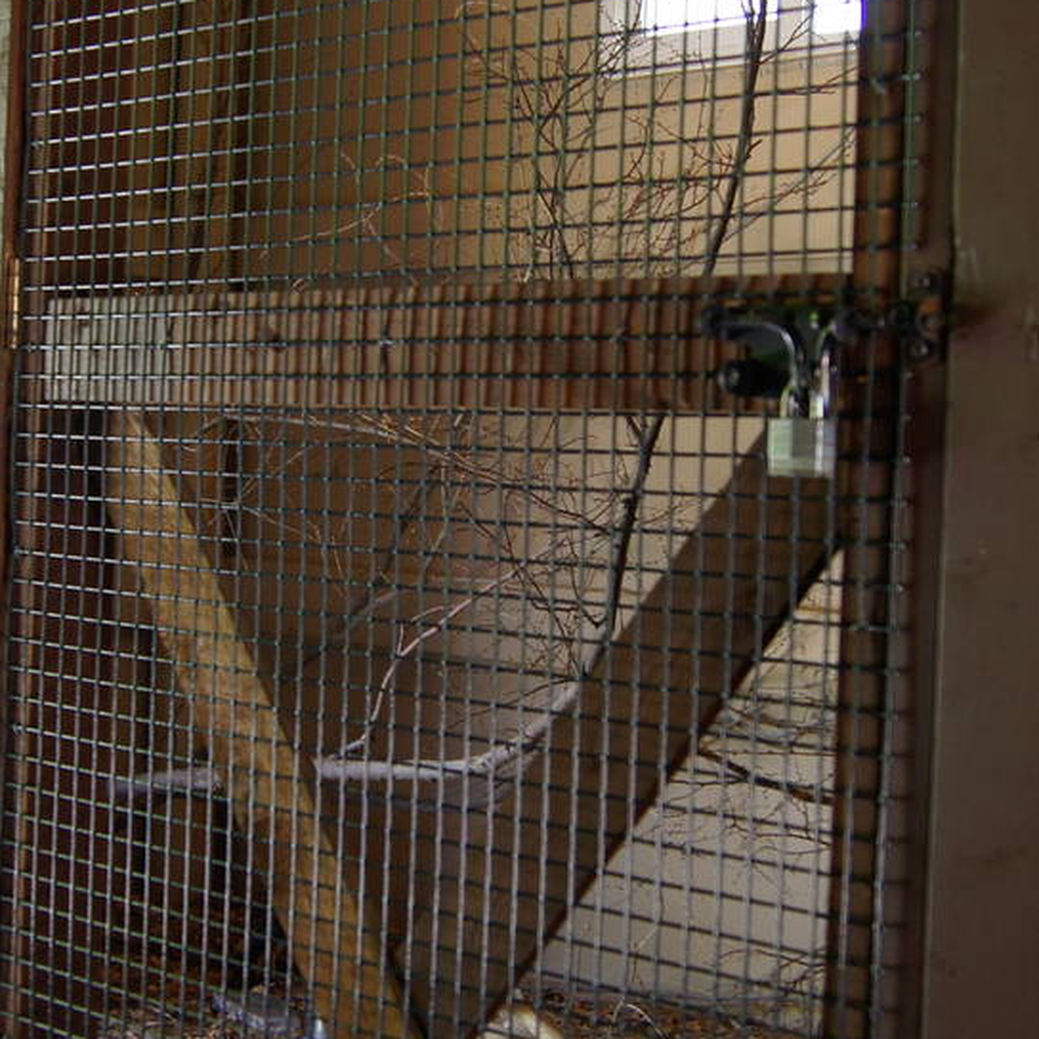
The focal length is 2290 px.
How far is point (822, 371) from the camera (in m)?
1.35
